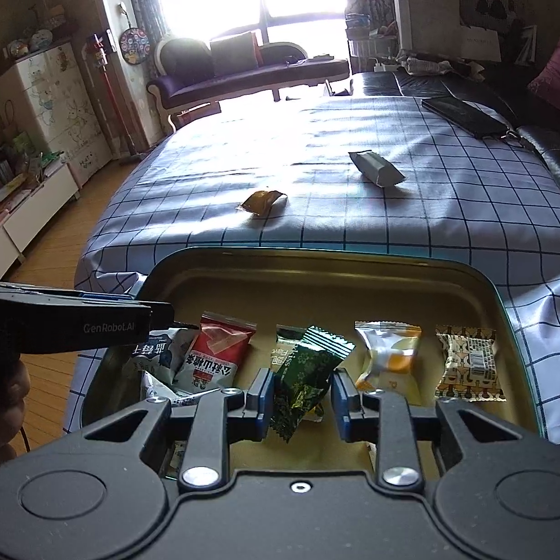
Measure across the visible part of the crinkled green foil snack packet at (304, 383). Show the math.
Physical size ≈ 2.0 cm
Opposite edges: (280, 367), (323, 395)
Size in pixels = √((323 − 280)² + (395 − 367)²) = 51 px
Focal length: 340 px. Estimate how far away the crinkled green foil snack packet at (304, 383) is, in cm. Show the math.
Depth = focal length × physical size ÷ size in pixels = 340 × 2.0 ÷ 51 = 13.3 cm
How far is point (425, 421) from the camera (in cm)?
8.2
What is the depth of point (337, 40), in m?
2.29
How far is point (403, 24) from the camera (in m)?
1.55
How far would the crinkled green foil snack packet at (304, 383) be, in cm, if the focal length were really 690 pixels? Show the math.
Depth = focal length × physical size ÷ size in pixels = 690 × 2.0 ÷ 51 = 27.1 cm
